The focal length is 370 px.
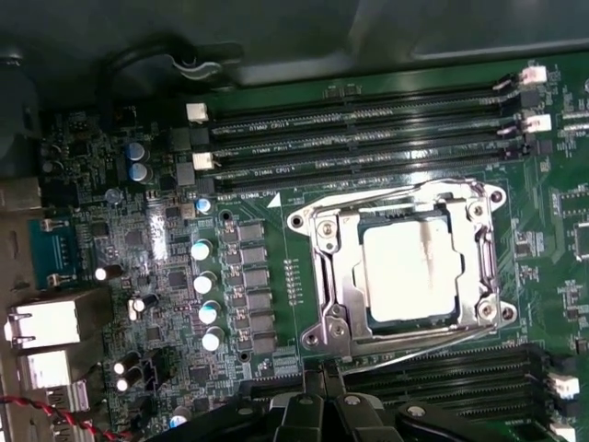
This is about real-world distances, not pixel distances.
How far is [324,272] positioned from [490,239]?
0.255 ft

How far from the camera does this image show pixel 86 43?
0.390ft

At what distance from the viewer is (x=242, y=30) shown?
0.412 ft

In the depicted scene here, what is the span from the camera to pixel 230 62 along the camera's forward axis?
14.8 cm

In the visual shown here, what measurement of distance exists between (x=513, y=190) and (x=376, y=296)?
0.272ft

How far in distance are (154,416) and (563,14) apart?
0.794 feet

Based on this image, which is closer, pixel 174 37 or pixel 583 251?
pixel 174 37

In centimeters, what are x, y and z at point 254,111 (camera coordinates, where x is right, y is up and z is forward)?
(-1.8, 5.1, 16.4)

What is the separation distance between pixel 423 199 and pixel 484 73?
65mm

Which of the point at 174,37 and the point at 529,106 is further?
the point at 529,106

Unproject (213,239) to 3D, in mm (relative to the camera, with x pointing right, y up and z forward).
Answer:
(-37, -6, 168)

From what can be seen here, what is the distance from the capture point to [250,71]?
0.158 metres

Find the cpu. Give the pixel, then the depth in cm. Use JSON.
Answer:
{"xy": [411, 269], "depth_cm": 16.3}

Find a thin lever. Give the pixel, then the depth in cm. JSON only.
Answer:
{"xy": [410, 354], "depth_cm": 17.1}

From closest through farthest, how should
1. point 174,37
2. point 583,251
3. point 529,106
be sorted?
point 174,37 → point 529,106 → point 583,251

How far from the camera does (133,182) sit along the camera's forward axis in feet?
0.545

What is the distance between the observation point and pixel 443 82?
0.166 metres

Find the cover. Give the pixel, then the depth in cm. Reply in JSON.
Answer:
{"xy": [342, 267], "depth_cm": 16.4}

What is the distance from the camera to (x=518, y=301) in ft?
0.567

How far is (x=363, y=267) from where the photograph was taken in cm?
16.4
